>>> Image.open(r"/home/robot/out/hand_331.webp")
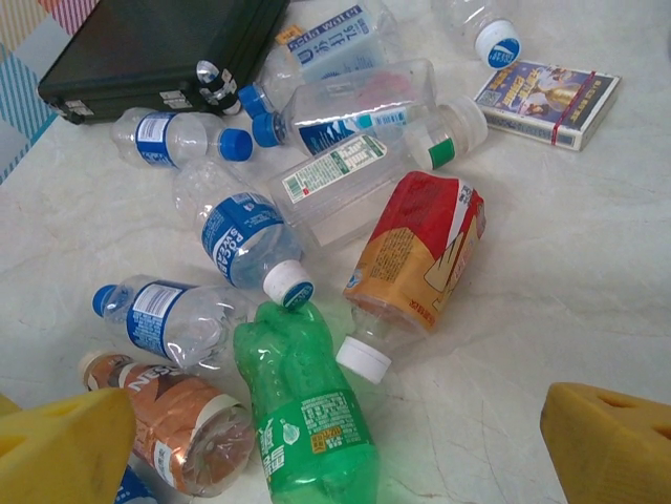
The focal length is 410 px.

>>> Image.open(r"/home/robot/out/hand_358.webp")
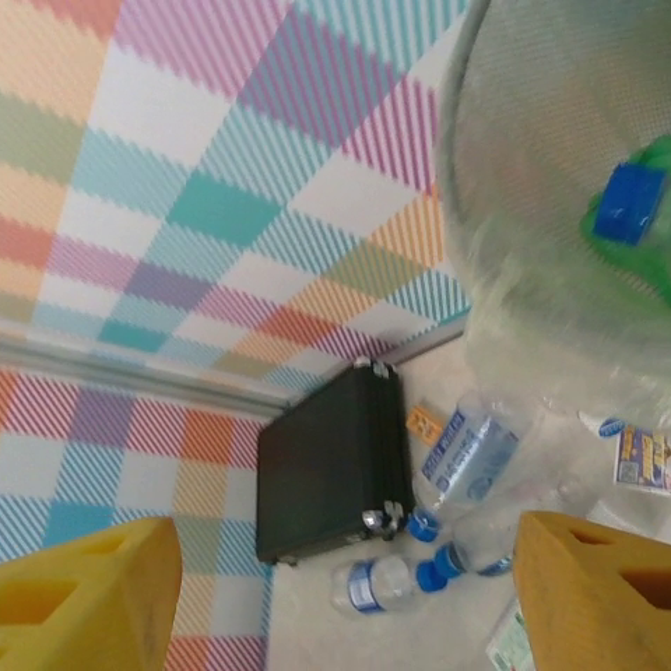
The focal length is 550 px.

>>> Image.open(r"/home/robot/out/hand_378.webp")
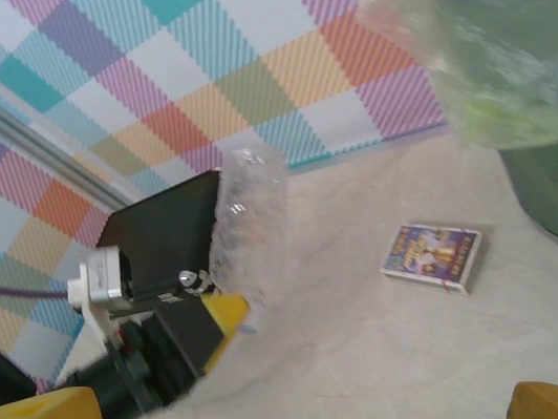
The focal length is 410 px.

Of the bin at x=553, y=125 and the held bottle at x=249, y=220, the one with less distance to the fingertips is the bin.
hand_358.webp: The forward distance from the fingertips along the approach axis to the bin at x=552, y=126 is 22.2 centimeters.
